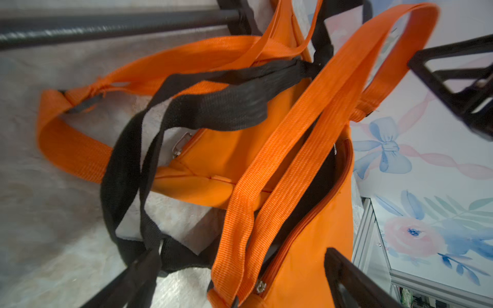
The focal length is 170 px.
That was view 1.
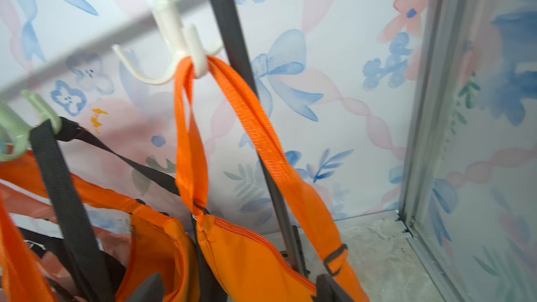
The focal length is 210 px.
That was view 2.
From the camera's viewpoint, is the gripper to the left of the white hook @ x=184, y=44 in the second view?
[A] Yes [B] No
B

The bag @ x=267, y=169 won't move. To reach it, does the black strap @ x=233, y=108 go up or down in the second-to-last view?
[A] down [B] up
A

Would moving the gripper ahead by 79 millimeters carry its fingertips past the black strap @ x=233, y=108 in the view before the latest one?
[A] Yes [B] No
A

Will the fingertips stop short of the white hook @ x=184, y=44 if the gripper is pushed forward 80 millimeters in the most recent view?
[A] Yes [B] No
A

